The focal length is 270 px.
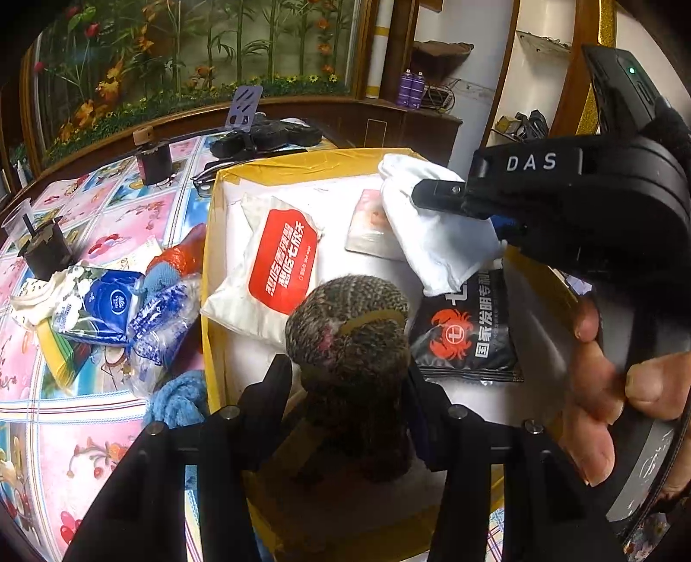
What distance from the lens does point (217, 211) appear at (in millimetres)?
203

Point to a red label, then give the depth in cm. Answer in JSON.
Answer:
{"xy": [277, 264], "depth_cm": 15.5}

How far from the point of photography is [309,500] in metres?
0.097

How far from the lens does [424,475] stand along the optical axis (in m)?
0.109

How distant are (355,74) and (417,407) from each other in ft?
4.937

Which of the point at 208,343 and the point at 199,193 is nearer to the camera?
the point at 208,343

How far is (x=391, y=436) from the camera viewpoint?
3.76 inches

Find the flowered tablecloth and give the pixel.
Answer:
(108, 225)

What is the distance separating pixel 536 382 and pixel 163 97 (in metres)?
1.537

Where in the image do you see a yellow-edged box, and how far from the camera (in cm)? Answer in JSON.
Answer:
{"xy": [223, 177], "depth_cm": 24.1}

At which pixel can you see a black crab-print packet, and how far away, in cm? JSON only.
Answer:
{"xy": [469, 329], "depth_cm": 13.0}

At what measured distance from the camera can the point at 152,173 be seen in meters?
0.297

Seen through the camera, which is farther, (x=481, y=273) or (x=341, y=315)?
(x=481, y=273)

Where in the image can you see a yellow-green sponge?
[56, 359]

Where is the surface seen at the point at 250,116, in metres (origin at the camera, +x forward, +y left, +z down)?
(0.314, 0.139, -0.259)

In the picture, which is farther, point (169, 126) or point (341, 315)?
point (169, 126)

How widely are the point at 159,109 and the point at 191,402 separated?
4.635 feet

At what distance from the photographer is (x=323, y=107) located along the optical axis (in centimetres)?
109.1

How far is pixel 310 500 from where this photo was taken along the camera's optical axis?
97mm

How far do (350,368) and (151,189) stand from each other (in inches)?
15.67

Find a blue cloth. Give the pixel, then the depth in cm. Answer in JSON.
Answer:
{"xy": [177, 398], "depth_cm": 9.5}

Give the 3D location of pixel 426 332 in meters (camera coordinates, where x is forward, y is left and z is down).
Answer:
(0.137, -0.044, 0.022)

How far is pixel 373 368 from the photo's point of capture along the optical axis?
91mm
